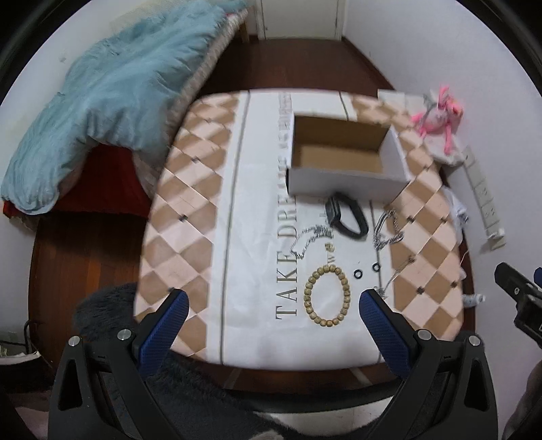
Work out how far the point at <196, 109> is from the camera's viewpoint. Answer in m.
0.436
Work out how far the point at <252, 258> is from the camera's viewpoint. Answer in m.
0.296
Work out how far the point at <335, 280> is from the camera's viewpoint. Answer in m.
0.276
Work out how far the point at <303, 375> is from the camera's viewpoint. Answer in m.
0.578
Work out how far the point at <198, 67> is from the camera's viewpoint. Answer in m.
0.570
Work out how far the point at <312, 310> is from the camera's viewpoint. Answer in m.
0.264
